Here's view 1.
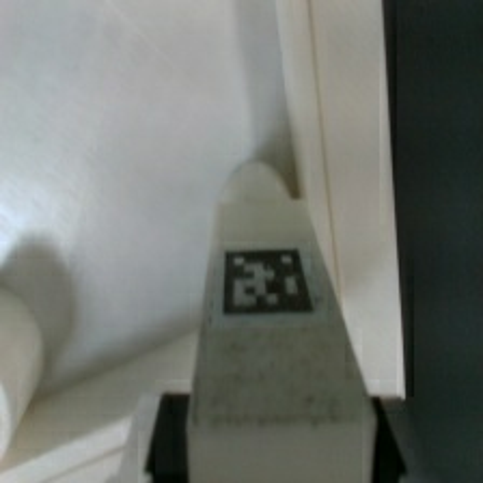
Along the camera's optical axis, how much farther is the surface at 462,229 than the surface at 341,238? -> 0.032 m.
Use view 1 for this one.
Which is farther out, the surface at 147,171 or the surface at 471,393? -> The surface at 471,393.
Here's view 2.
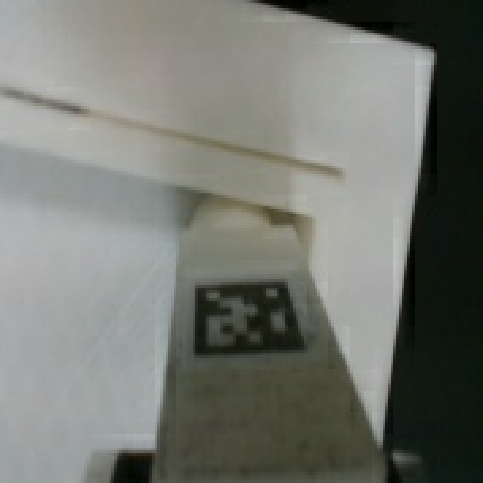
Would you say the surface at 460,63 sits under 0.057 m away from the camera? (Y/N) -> N.
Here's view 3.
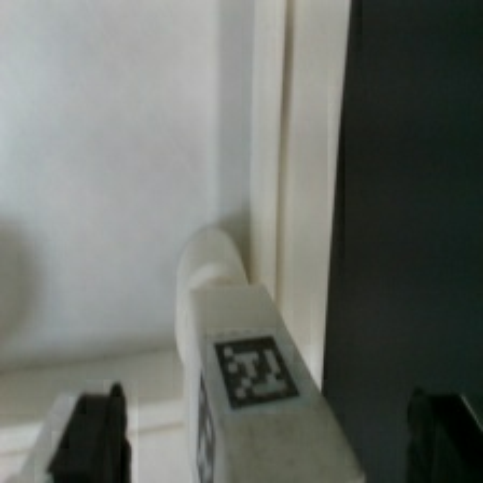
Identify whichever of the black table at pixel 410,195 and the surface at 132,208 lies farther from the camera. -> The black table at pixel 410,195.
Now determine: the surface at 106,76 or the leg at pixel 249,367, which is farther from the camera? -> The surface at 106,76.
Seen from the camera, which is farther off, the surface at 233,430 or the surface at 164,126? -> The surface at 164,126.
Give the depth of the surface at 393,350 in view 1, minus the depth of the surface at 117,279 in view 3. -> -0.030 m.
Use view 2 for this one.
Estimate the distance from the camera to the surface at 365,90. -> 0.113 m.
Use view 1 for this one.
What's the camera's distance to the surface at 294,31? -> 0.104 m.
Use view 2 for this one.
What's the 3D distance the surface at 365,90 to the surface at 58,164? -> 0.093 m.
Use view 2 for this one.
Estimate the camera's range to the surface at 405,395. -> 0.159 m.
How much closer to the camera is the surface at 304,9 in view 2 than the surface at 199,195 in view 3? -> 0.023 m.
